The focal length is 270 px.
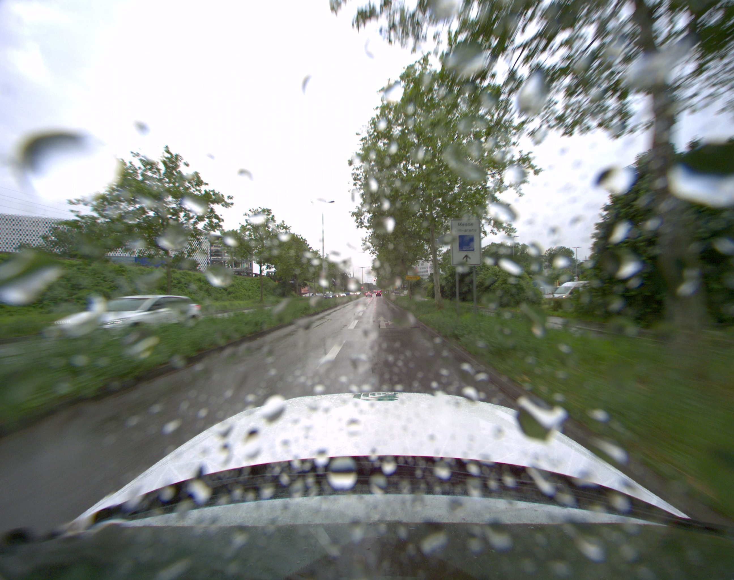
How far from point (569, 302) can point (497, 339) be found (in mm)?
12949

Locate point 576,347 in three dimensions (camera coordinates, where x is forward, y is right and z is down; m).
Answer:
(5.35, 3.99, 1.13)

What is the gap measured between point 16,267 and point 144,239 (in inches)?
595

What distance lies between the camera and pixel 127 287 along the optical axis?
102 ft

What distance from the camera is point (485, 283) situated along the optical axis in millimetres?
26637

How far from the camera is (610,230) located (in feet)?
35.4

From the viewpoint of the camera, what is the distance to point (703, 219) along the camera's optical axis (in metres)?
8.80

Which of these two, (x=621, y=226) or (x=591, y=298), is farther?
(x=591, y=298)

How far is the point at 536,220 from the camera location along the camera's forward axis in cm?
926

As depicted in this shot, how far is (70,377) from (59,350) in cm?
41

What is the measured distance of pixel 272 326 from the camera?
1106 cm

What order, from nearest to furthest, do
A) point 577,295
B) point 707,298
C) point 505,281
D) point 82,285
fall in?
point 707,298
point 577,295
point 505,281
point 82,285

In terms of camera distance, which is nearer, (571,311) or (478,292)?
(571,311)

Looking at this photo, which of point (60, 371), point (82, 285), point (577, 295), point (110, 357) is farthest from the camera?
point (82, 285)

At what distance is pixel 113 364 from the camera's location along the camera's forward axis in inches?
179

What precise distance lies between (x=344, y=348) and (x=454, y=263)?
17.3 ft

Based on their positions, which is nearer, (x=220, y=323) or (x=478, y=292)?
(x=220, y=323)

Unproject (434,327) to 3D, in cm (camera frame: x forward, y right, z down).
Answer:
(999, 226, 142)

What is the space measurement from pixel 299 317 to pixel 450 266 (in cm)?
820

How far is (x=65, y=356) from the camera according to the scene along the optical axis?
15.0 feet

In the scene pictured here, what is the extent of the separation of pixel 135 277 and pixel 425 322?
39320 mm

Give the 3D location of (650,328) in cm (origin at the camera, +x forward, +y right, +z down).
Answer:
(988, 1002, 143)

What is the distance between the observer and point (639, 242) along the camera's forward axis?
9.72 m
